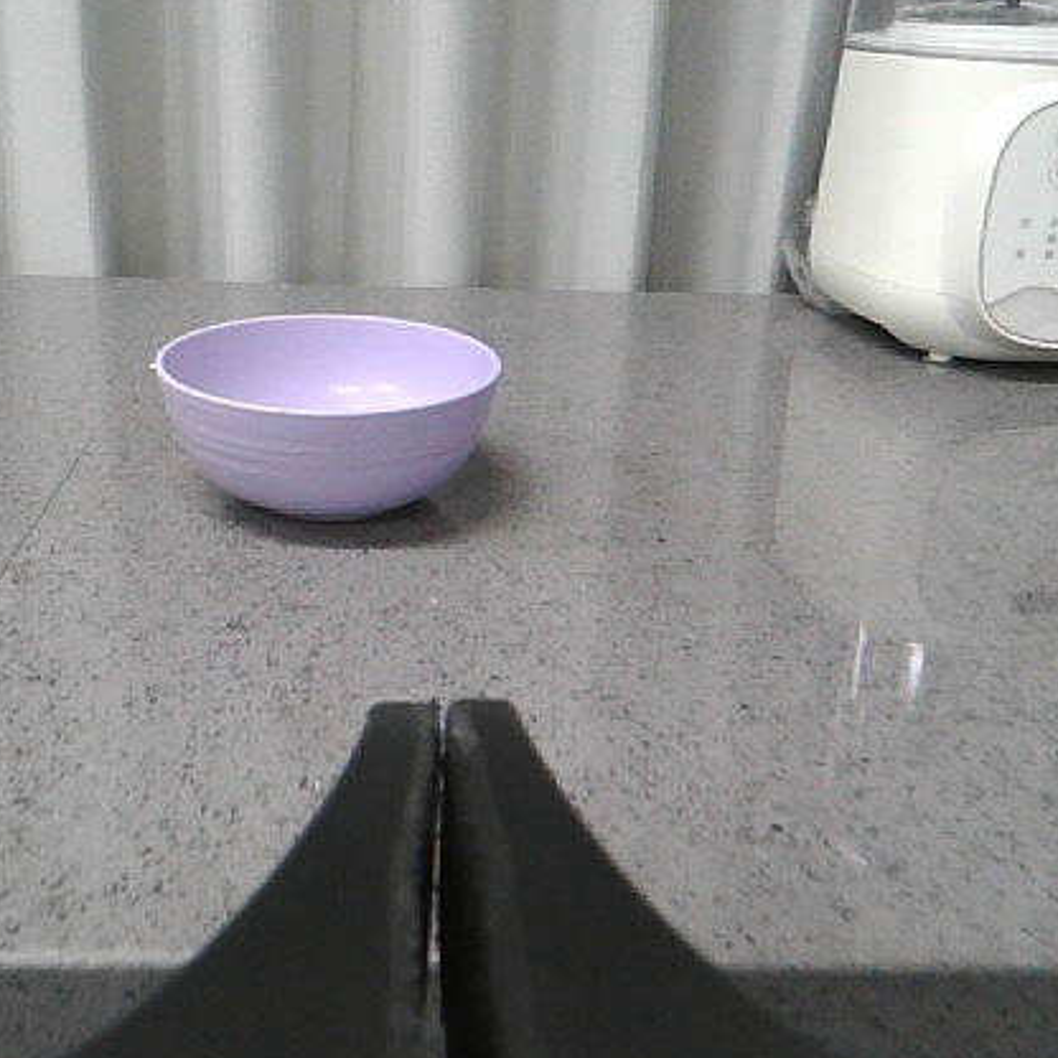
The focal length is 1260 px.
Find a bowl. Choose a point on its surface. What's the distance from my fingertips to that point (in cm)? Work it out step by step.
Where the fingertips would meet: pixel (449, 792), depth: about 12.0 cm
Bowl: pixel (326, 415), depth: about 43.1 cm
Forward = object depth - fingertip depth = 43.1 - 12.0 = 31.1 cm
Right of the fingertips: about -4.2 cm
Down from the fingertips: about -5.1 cm
Straight-line distance = sqrt(forward^2 + right^2 + down^2) = sqrt(31.1^2 + (-4.2)^2 + (-5.1)^2) = 31.8 cm
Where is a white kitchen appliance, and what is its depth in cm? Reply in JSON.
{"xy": [1046, 138], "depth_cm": 64.3}
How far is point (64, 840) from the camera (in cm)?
30.7
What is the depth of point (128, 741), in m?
0.347
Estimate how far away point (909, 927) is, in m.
0.291
